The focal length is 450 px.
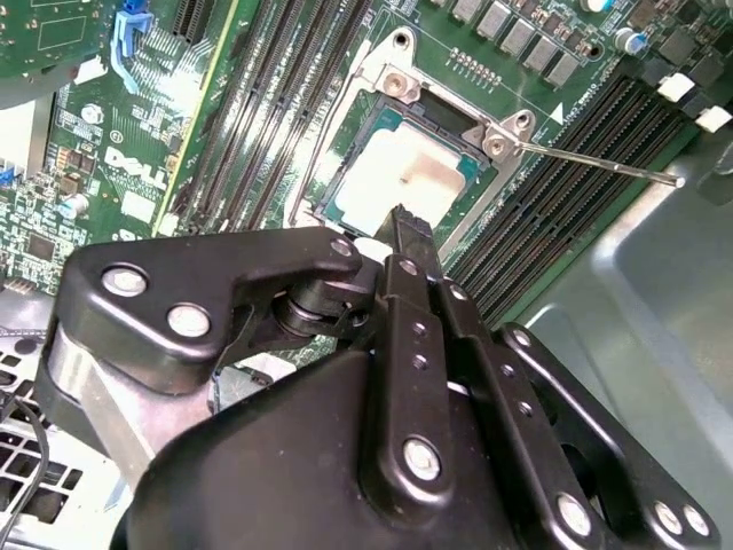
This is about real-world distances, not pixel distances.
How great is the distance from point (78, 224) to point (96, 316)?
17.3 centimetres

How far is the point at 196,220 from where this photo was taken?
19.4 centimetres

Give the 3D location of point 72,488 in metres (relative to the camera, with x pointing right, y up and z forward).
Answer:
(-0.149, -0.110, 0.229)

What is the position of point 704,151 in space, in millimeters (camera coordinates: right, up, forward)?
(133, 47, 176)

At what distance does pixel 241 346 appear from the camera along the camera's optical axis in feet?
0.33

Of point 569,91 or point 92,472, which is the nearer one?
point 569,91

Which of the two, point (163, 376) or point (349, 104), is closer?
point (163, 376)

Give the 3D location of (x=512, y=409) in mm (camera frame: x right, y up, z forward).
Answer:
(27, -25, 84)

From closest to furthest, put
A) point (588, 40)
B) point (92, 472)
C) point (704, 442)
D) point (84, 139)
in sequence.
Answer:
point (704, 442) < point (588, 40) < point (84, 139) < point (92, 472)

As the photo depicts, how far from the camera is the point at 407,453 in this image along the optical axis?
0.207 feet

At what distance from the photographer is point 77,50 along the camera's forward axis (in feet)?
0.44

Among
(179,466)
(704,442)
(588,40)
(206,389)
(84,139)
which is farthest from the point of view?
(84,139)

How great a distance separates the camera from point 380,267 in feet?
0.41

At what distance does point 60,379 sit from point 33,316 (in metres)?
0.23

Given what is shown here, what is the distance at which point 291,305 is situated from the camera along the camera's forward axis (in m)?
0.11

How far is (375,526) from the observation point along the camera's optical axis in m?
0.06

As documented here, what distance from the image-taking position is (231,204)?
19.5 centimetres

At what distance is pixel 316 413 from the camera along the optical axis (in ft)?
0.23

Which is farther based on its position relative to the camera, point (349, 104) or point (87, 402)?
point (349, 104)

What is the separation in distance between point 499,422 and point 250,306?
55 mm

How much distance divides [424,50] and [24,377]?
0.27 meters

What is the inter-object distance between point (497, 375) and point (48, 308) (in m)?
0.26
